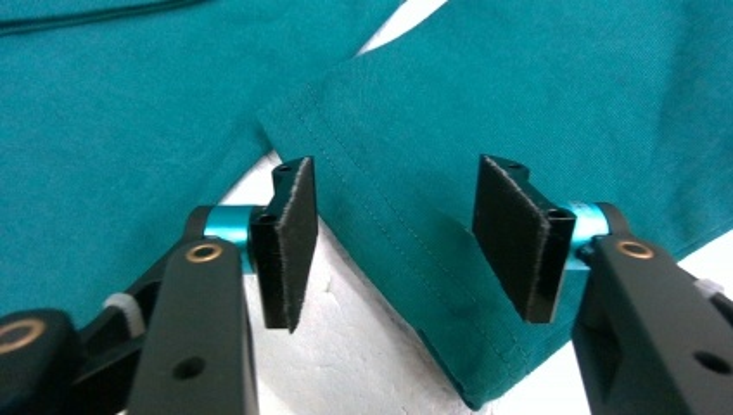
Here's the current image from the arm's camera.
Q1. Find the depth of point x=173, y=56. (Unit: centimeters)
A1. From where the picture was taken, point x=173, y=56 is about 12.8 centimeters away.

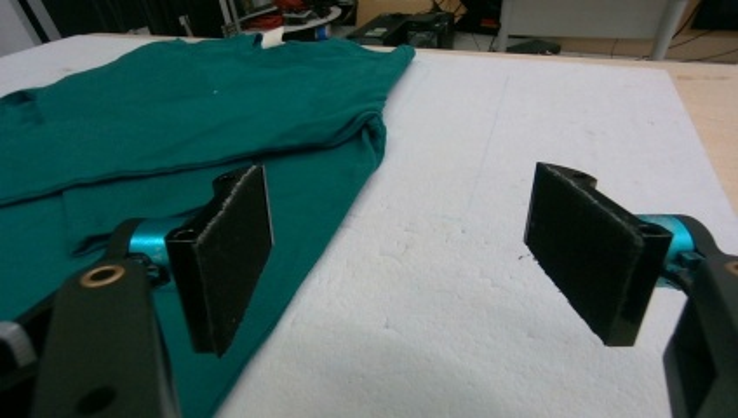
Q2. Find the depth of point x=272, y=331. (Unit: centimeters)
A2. From where the picture was taken, point x=272, y=331 is about 14.9 centimeters away.

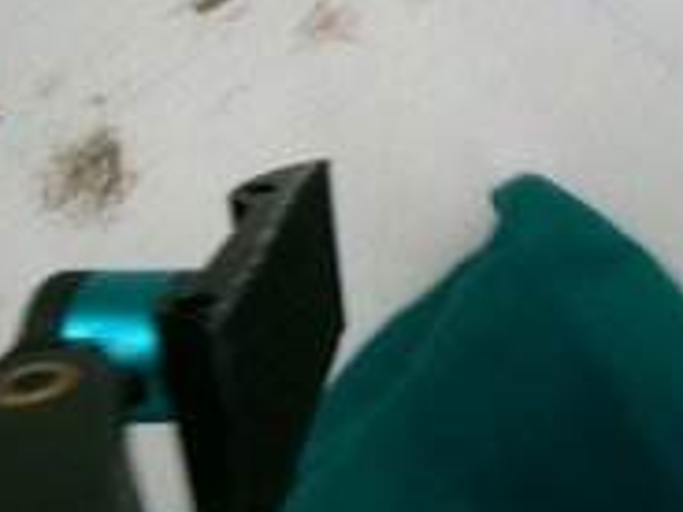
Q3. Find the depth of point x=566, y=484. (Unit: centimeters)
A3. From where the picture was taken, point x=566, y=484 is about 13.4 centimeters away.

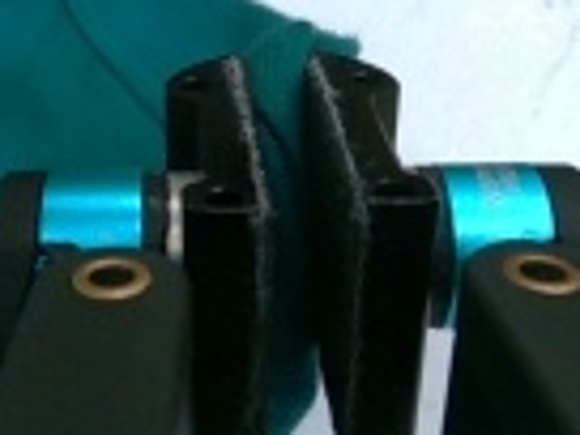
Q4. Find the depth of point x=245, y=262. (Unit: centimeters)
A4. From where the picture was taken, point x=245, y=262 is about 8.6 centimeters away.

